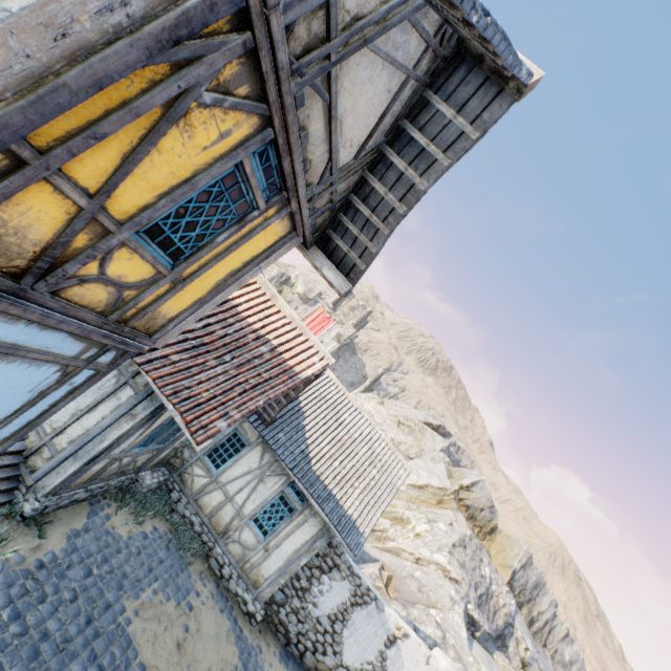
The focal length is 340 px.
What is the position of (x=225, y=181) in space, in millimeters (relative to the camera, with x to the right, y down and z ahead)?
(-1189, -1667, 3641)

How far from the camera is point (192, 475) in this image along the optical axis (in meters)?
10.5

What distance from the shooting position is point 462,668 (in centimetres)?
1355

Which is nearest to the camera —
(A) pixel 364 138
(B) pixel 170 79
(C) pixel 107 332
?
(B) pixel 170 79

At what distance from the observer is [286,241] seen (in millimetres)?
5426

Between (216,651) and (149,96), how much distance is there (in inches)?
416

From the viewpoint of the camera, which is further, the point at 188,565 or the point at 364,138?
the point at 188,565

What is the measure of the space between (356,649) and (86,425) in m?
10.6

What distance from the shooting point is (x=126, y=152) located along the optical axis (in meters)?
2.70

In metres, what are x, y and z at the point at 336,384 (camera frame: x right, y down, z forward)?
(0.02, 1.91, 13.16)

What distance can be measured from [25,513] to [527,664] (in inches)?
1216

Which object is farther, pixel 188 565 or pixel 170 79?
pixel 188 565

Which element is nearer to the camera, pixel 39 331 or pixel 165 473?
pixel 39 331

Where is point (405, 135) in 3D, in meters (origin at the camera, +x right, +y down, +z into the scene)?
(1.02, -2.93, 4.93)

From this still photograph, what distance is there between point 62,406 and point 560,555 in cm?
8922

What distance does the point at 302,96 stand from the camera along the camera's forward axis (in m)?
3.31

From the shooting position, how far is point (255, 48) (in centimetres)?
271

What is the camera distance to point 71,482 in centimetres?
654

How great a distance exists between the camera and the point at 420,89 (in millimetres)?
4672

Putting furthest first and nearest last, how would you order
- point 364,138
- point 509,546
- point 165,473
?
point 509,546 > point 165,473 > point 364,138

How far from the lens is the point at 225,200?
3863 millimetres

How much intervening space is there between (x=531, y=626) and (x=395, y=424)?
20768 mm

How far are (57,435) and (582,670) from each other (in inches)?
1740
